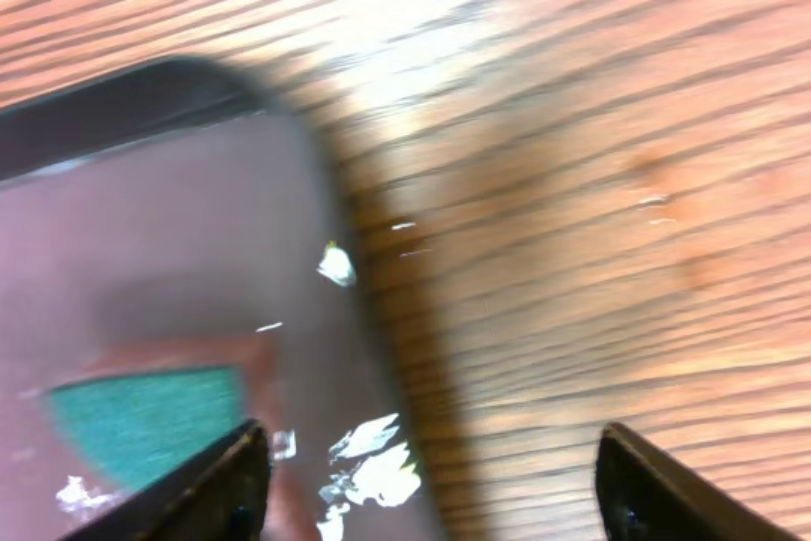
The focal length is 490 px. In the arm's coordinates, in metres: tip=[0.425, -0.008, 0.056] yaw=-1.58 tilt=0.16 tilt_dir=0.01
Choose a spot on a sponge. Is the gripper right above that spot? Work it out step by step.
Sponge: pixel (143, 421)
Going straight down, the gripper lands at: (432, 328)
Gap right in the picture ≈ -0.074 m
Gap up in the picture ≈ -0.013 m
Picture right, in the arm's axes = (cos(yaw), sin(yaw)) = (cos(-1.58), sin(-1.58)) = (-0.009, -1.000)
Picture up, in the arm's axes = (-sin(yaw), cos(yaw)) = (1.000, -0.009)
Move = gap right * picture right + gap up * picture up = -0.074 * (-0.009, -1.000) + (-0.013) * (1.000, -0.009) = (-0.012, 0.074) m
Target = tip + move = (0.425, -0.008) + (-0.012, 0.074) = (0.413, 0.066) m
Distance to move = sqrt((-0.012)^2 + 0.074^2) = 0.075 m
Lined up (within 0.02 m)? 0.075 >= 0.02, so no
